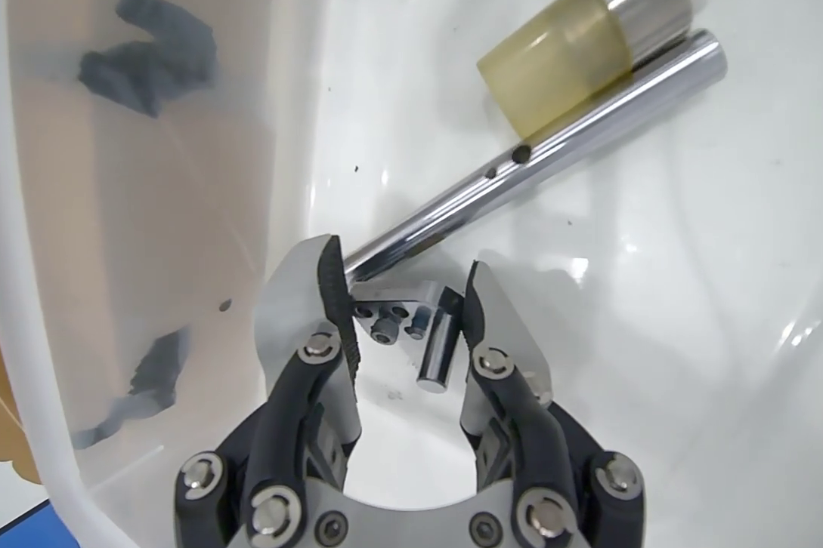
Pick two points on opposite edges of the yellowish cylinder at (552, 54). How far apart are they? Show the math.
Physical size ≈ 2.5 cm
Edges: (529, 21), (584, 100)
Apparent size = √((584 - 529)² + (100 - 21)²) = 96 px
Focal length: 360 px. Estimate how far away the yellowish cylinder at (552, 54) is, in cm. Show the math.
Depth = focal length × physical size / apparent size = 360 × 2.5 / 96 = 9.4 cm
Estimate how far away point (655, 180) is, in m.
0.10
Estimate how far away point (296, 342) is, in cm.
9.7
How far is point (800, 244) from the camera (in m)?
0.09
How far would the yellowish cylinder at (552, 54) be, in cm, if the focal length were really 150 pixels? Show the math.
Depth = focal length × physical size / apparent size = 150 × 2.5 / 96 = 3.9 cm
